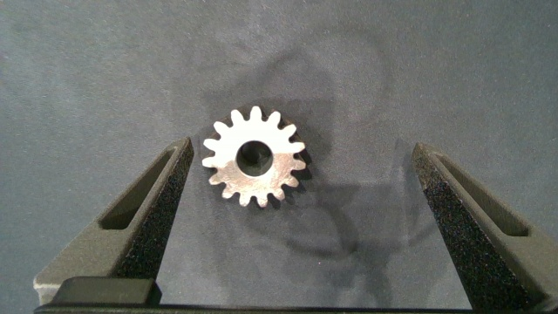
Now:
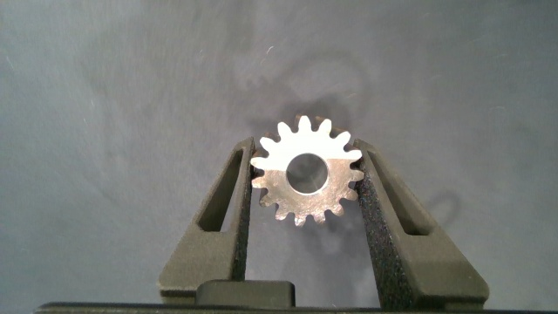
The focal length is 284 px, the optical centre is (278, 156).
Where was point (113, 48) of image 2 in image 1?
out of view
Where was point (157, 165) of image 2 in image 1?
[97, 57]
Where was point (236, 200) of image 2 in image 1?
on the gripper
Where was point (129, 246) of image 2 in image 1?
[51, 170]
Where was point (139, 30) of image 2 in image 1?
out of view
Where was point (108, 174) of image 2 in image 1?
[20, 62]
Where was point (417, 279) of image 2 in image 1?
on the gripper
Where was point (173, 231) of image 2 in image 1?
[115, 154]
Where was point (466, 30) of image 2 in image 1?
out of view
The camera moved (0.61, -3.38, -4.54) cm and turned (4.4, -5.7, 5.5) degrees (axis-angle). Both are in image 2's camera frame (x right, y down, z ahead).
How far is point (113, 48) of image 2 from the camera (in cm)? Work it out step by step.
Match in image 1: out of view, so can't triangulate
Depth ≈ 17.6 cm
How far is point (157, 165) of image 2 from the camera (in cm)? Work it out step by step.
Match in image 1: (97, 57)
Lens distortion: small
Corrected for the turn = (97, 57) rotated by (-4.4, 5.7, -5.5) degrees = (131, 101)
Parallax in y = 101 - 165 = -64 px
Pixels from centre = 101 - 156 = -55 px
Depth = (focal length · move down - pixels from centre · move ahead) / parallax = (284 · (-3.38) - (-55) · (-4.54)) / (-64) = (-959.92 - 249.7) / (-64) = -1209.62 / (-64) = 18.9 cm
